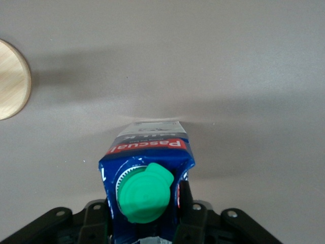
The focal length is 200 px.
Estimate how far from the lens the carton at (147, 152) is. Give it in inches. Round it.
5
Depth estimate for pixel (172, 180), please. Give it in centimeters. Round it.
11
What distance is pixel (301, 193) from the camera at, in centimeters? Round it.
33
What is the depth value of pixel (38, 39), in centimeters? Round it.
29
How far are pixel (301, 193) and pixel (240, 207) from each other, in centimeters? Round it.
10
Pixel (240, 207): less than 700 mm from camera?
Yes.
